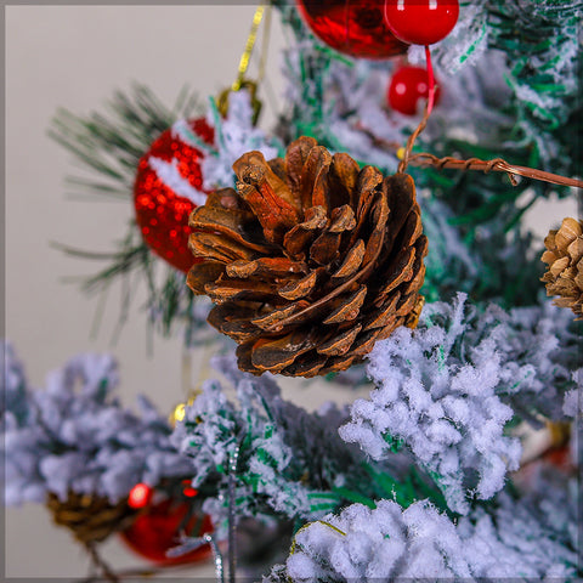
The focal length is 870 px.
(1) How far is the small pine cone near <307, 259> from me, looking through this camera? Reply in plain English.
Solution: The camera is separated from the small pine cone near <307, 259> by 19.4 cm.
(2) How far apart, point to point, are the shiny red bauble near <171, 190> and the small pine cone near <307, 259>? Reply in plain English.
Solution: The direct distance between the shiny red bauble near <171, 190> and the small pine cone near <307, 259> works out to 5.5 cm.
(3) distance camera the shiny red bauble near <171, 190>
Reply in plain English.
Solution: In this image, the depth of the shiny red bauble near <171, 190> is roughly 23.1 cm.
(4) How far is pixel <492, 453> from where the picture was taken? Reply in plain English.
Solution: The estimated depth of pixel <492, 453> from the camera is 19.0 cm.
